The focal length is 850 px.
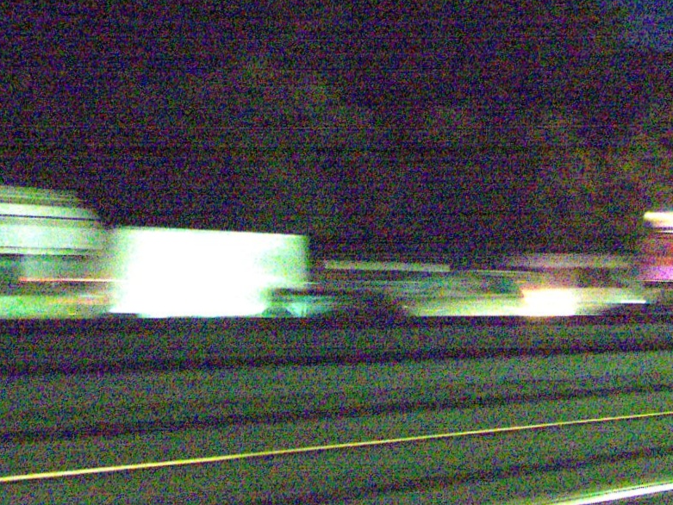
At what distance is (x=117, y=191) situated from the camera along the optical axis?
5472 centimetres

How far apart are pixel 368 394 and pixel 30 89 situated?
198 ft

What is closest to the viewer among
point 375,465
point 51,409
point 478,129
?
point 51,409

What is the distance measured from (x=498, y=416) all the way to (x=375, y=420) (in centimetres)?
64

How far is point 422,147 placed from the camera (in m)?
76.8

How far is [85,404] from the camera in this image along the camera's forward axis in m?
2.72

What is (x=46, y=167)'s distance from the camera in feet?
172

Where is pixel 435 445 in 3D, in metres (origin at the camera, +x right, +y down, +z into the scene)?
(0.41, 0.77, 3.53)

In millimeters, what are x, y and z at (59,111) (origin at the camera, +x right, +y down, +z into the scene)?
(-19526, -9487, 59463)

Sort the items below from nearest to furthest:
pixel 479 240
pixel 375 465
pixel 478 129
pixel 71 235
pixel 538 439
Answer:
pixel 375 465 → pixel 538 439 → pixel 71 235 → pixel 479 240 → pixel 478 129

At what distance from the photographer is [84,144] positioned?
52.5 m

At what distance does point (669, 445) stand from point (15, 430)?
3.36m

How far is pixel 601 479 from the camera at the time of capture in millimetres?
4074

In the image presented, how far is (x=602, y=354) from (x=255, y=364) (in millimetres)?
1772

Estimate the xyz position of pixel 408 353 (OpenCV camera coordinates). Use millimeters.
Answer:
(309, 426, 3704)

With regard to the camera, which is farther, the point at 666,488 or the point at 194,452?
the point at 666,488

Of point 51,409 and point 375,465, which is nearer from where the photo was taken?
point 51,409

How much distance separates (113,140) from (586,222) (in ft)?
128

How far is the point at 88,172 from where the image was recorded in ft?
175

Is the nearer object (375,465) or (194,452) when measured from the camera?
(194,452)

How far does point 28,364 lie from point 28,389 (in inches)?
8.9

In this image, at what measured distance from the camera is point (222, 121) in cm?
6523

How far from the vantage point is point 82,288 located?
11039mm
